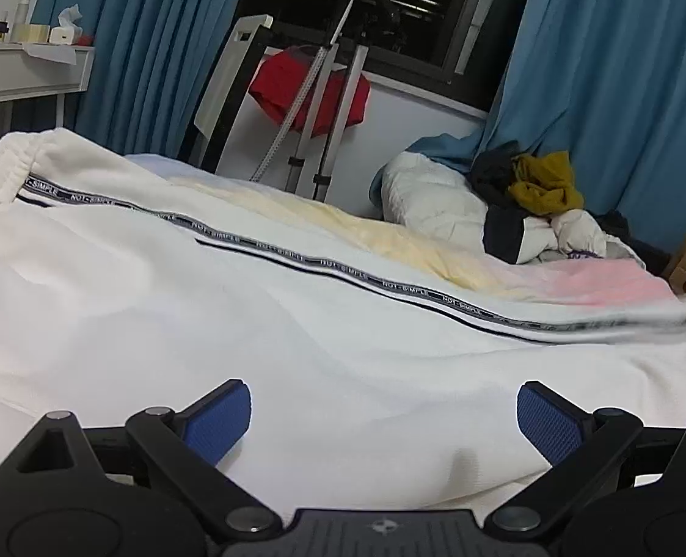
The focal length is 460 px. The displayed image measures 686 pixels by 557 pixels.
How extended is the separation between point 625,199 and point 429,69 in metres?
0.948

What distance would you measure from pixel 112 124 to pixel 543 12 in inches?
67.37

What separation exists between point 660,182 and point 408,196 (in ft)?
3.781

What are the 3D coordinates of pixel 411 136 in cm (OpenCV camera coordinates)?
(25.3, -53.9, 166.1)

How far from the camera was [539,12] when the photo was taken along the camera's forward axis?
1.268 metres

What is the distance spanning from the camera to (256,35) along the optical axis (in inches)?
43.59

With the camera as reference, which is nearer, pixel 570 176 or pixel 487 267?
pixel 487 267

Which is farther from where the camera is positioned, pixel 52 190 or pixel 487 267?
pixel 487 267

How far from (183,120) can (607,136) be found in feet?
5.361

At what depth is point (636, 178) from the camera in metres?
1.517

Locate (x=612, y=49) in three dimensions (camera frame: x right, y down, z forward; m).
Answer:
(0.976, -0.858, 1.321)

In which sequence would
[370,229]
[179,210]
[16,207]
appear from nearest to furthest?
[16,207] → [179,210] → [370,229]

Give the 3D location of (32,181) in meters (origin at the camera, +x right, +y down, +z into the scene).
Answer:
(-0.277, -0.083, 0.329)

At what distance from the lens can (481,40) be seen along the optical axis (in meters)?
1.601

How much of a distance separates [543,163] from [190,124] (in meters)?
1.231

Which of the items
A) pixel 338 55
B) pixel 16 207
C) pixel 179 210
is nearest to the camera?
pixel 16 207

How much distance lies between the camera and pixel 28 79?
1.135m

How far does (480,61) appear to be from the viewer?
163.4 centimetres

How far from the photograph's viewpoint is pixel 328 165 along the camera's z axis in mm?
1426

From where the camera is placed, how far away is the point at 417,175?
1.323 m

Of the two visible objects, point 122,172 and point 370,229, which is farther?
point 370,229

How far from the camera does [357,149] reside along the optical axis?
1.678 meters

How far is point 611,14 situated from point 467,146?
0.804m
